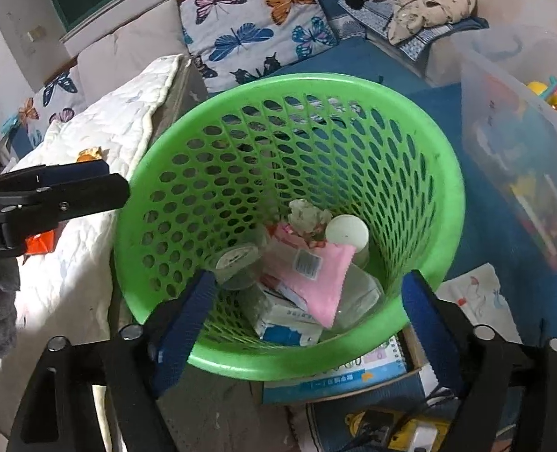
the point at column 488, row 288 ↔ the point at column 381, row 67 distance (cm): 77.7
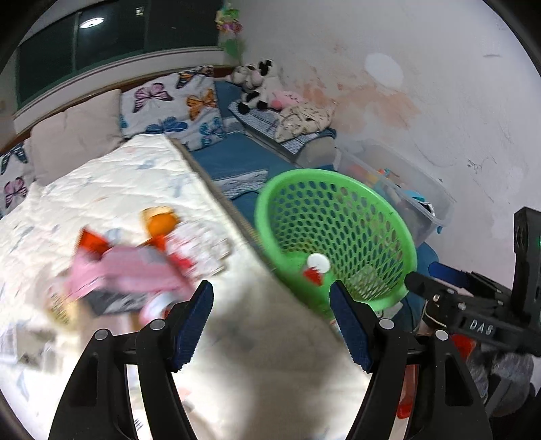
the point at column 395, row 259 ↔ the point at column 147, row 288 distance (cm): 35.9
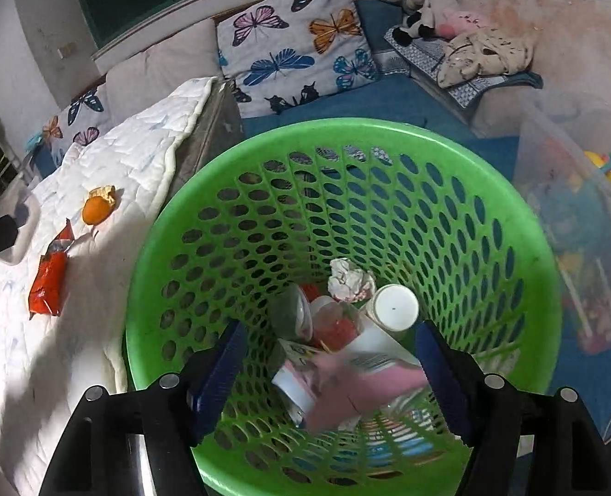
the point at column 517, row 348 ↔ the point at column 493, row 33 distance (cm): 89.5
